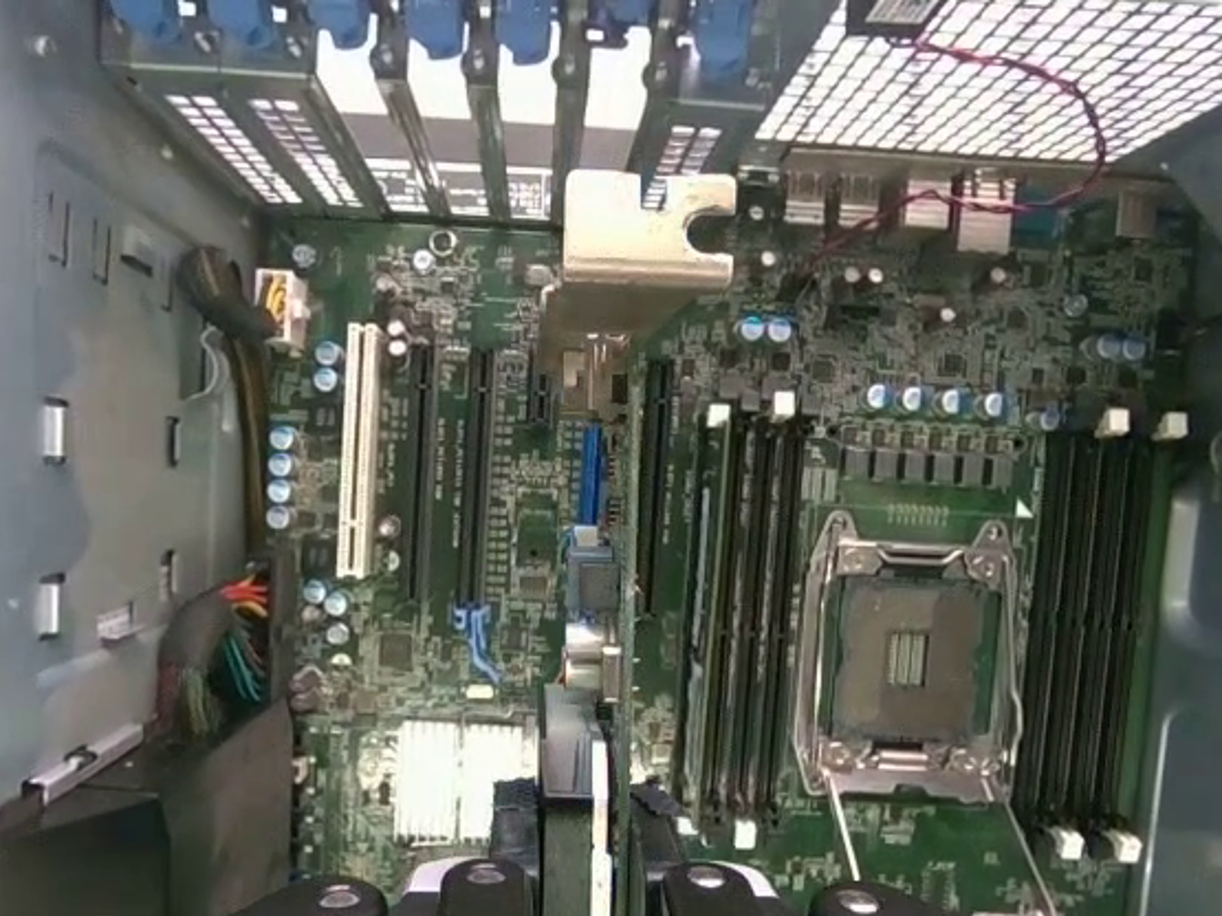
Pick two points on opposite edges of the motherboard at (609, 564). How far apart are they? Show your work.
Physical size ≈ 30.4 cm
Endpoints: (298, 550), (1153, 590)
Apparent size = √((1153 − 298)² + (590 − 550)²) = 856 px
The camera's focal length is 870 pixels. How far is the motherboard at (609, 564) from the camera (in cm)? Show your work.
Distance from the camera = focal length × physical size / apparent size = 870 × 30.4 / 856 = 30.9 cm
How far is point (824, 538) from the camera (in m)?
0.31
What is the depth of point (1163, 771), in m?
0.30
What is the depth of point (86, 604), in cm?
20.4
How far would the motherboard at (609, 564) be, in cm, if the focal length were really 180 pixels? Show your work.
Distance from the camera = focal length × physical size / apparent size = 180 × 30.4 / 856 = 6.4 cm
